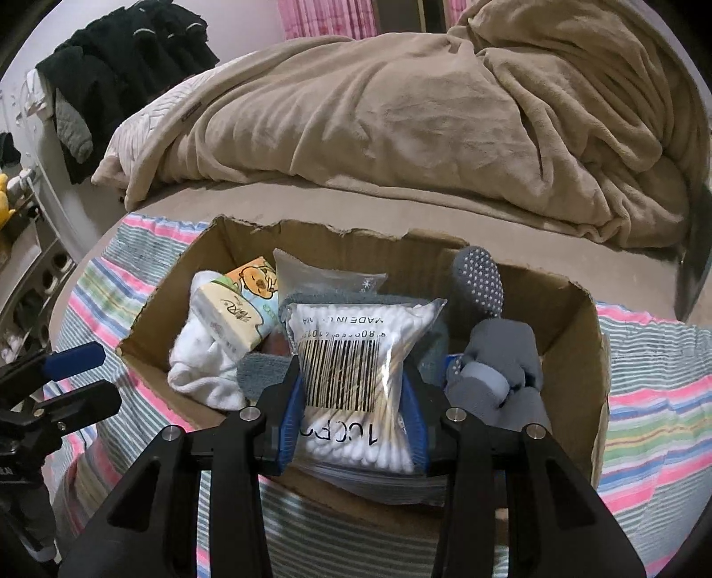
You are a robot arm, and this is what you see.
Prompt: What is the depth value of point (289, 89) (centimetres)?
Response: It's roughly 32.4 centimetres from the lens.

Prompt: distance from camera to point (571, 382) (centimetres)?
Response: It's about 10.1 centimetres away.

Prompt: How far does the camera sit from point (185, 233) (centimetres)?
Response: The camera is 28.4 centimetres from point (185, 233).

